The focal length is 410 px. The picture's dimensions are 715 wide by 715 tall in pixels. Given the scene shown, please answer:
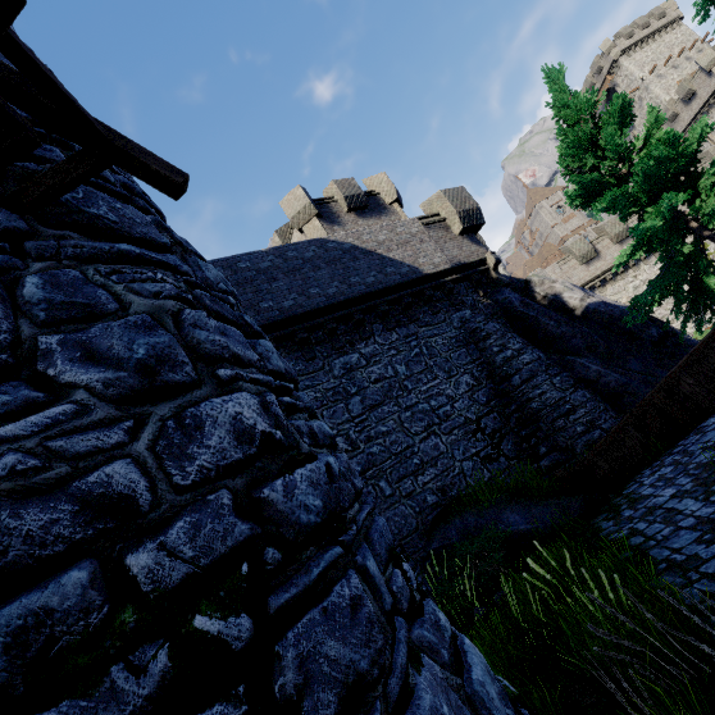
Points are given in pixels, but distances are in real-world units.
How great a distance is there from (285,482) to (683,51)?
81.8 metres

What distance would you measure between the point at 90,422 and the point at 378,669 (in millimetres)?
1784

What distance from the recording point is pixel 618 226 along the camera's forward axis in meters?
31.6

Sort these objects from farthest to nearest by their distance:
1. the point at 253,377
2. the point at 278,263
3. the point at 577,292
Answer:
the point at 577,292, the point at 278,263, the point at 253,377

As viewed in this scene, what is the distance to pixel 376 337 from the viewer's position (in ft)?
42.5

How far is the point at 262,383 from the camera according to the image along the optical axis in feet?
9.46

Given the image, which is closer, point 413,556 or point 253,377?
point 253,377

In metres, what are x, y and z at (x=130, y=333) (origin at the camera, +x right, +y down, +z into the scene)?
(-1.26, -0.13, 2.27)

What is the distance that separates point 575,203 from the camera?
13933 mm

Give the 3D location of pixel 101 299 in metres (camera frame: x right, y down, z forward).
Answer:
(-1.53, -0.34, 2.47)

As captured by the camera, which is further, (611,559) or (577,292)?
(577,292)

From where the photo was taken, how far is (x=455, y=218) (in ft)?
52.0

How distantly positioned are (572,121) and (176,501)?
656 inches

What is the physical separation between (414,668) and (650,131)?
629 inches

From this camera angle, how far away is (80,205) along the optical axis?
3059mm

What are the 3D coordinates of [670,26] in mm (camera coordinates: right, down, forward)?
(42837, -45168, 58066)

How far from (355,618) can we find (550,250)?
87.5 meters

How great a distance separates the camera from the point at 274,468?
93.3 inches

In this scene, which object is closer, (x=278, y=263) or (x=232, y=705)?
(x=232, y=705)

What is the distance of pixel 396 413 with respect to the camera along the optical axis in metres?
11.8

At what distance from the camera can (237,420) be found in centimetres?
231

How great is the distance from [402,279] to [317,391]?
5.07 metres

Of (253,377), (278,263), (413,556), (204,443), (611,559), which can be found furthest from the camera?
(278,263)
